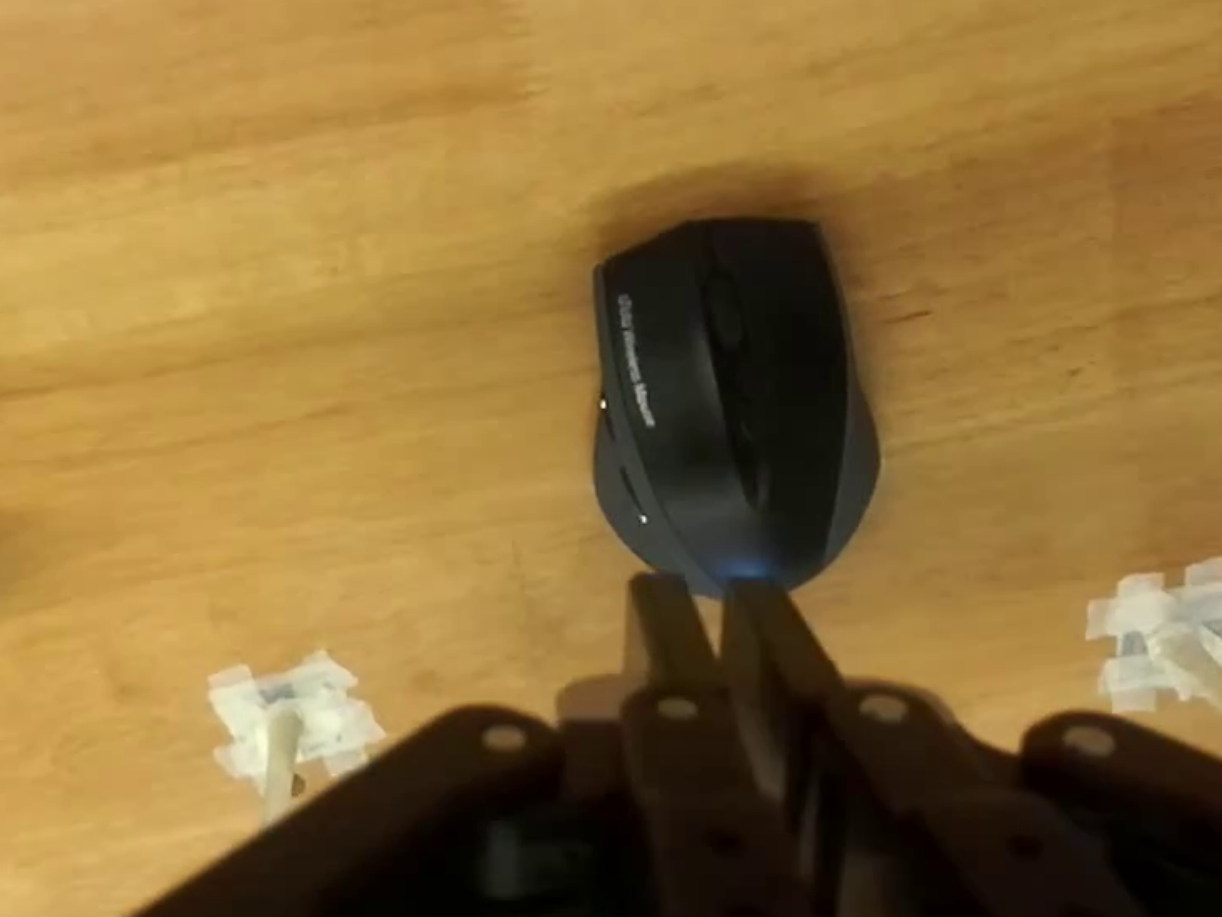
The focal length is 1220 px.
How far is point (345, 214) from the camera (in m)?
0.288
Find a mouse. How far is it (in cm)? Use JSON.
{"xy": [734, 452], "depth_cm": 27.9}
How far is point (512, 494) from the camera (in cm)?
32.3
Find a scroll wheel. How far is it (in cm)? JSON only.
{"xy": [719, 294], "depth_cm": 27.4}
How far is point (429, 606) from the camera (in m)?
0.338
